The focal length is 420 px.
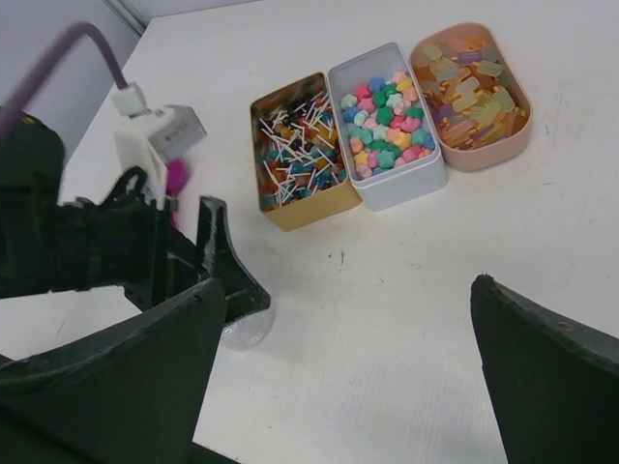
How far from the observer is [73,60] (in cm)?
85.8

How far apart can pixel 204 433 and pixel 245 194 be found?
298mm

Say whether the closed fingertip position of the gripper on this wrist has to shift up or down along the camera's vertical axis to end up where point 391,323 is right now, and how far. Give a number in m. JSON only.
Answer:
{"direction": "down", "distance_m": 0.074}

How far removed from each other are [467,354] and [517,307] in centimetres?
29.6

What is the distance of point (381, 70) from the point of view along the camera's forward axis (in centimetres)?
53.8

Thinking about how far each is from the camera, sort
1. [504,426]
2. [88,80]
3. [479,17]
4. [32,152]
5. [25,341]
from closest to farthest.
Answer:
1. [504,426]
2. [32,152]
3. [479,17]
4. [25,341]
5. [88,80]

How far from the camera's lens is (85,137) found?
2.768 feet

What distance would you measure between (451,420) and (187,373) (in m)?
0.312

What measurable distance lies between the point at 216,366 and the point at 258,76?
45.4cm

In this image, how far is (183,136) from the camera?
12.06 inches

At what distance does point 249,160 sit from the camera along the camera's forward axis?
0.611 metres

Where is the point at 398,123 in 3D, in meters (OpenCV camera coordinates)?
(0.110, -0.133, 0.502)

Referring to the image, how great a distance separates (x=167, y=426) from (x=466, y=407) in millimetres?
321

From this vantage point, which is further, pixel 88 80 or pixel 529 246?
pixel 88 80

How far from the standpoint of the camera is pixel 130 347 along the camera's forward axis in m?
0.089

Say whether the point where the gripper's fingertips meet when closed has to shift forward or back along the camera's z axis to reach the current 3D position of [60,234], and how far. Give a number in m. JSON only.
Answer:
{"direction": "forward", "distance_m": 0.121}

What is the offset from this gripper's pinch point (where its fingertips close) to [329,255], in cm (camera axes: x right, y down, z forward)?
(1.1, 0.8, 33.6)

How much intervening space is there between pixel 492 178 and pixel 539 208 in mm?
60

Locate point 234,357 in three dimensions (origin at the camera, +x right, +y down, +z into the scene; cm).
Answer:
(-8.4, 14.2, 48.3)

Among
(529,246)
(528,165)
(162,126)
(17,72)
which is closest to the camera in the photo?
(162,126)

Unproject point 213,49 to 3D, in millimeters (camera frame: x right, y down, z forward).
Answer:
(-173, -332, 781)

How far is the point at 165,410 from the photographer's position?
0.346ft

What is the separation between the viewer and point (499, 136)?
1.394ft

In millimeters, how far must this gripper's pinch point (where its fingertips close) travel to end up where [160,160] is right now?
197

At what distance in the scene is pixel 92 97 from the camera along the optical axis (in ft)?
2.922

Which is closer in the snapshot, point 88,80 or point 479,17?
point 479,17

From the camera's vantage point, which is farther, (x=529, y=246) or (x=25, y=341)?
(x=25, y=341)
